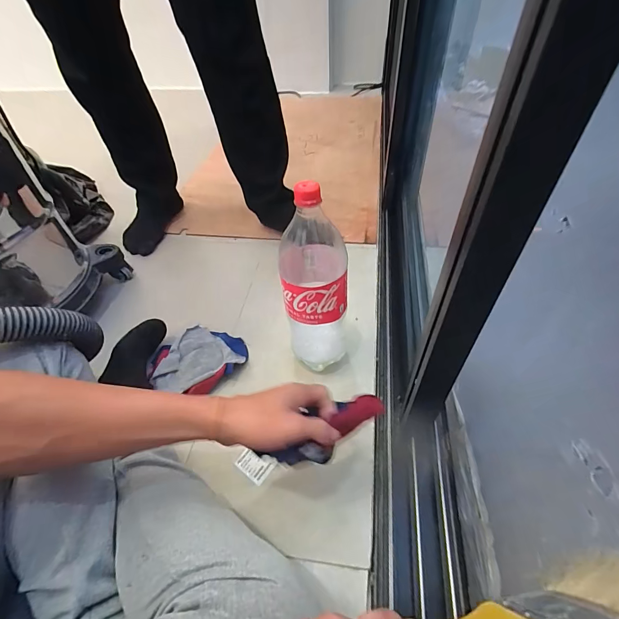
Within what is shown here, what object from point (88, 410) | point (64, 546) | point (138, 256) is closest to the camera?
point (88, 410)

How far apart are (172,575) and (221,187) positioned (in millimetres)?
931

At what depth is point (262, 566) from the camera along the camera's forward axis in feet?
0.873

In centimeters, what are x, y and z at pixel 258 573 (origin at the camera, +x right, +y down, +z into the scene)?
(-3.9, 20.2, 25.7)

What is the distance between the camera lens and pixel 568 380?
56.8 centimetres

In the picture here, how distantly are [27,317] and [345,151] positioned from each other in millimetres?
1024

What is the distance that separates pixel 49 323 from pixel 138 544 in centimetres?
25.6

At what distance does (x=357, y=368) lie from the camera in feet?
1.848

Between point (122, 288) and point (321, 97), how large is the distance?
49.28 inches

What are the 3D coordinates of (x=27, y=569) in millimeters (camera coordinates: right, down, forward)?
(-269, 248, 321)

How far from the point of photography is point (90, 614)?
0.312 m

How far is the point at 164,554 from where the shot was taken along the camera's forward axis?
0.288 metres

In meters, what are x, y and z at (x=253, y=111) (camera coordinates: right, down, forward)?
(-0.106, -0.371, 0.632)

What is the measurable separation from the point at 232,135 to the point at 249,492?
0.640 metres

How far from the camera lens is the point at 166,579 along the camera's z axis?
272mm

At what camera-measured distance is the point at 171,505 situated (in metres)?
0.346

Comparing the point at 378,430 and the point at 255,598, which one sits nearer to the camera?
the point at 255,598

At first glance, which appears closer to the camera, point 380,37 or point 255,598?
point 255,598

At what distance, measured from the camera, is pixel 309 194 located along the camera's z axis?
0.364 m

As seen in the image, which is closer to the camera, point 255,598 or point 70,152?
point 255,598

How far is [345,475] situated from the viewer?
454 millimetres

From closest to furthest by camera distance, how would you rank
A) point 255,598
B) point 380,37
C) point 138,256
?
point 255,598 → point 138,256 → point 380,37
